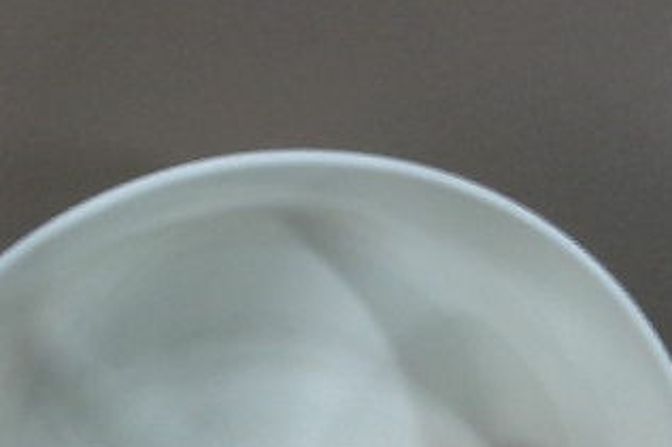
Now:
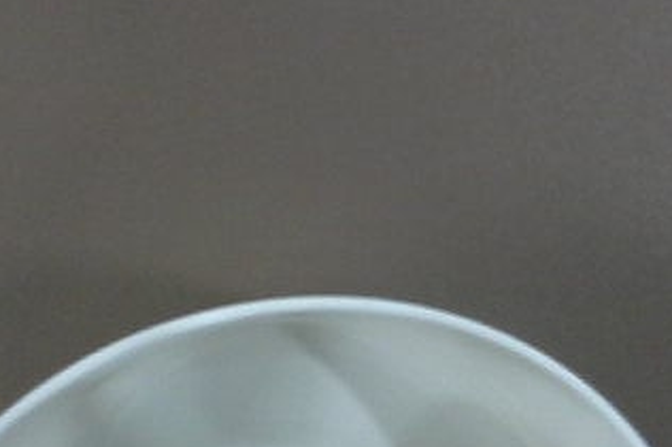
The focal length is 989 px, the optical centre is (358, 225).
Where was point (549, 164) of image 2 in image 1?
[557, 69]
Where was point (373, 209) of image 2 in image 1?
[376, 106]
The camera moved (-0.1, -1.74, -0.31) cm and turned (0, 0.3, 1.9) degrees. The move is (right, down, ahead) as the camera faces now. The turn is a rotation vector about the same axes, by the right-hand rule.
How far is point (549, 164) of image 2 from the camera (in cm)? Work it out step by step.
Match in image 1: (557, 69)
Lens distortion: small
With the camera's turn undone = (557, 69) rotated by (0, -0.3, -1.9) degrees = (546, 63)
Parallax in y = 63 - 164 = -101 px
Pixels from centre = 63 - 225 = -162 px
Depth = (focal length × move down - pixels from centre × move ahead) / parallax = (989 × (-1.74) - (-162) × (-0.31)) / (-101) = (-1720.86 - 50.22) / (-101) = -1771.08 / (-101) = 17.5 cm
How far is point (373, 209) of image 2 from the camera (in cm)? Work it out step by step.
Match in image 1: (376, 106)
Lens distortion: small
With the camera's turn undone = (376, 106) rotated by (0, -0.3, -1.9) degrees = (367, 106)
Parallax in y = 106 - 209 = -103 px
Pixels from centre = 106 - 225 = -119 px
Depth = (focal length × move down - pixels from centre × move ahead) / parallax = (989 × (-1.74) - (-119) × (-0.31)) / (-103) = (-1720.86 - 36.89) / (-103) = -1757.75 / (-103) = 17.1 cm
